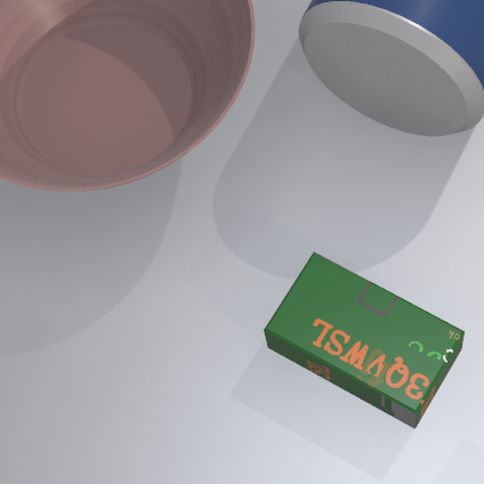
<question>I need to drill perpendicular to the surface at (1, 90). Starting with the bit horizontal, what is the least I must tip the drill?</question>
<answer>34°</answer>
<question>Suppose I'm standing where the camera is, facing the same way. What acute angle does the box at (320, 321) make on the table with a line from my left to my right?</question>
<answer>32°</answer>
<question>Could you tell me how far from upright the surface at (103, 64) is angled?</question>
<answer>90°</answer>
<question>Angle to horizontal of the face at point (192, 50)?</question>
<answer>55°</answer>
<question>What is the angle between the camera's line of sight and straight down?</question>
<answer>24°</answer>
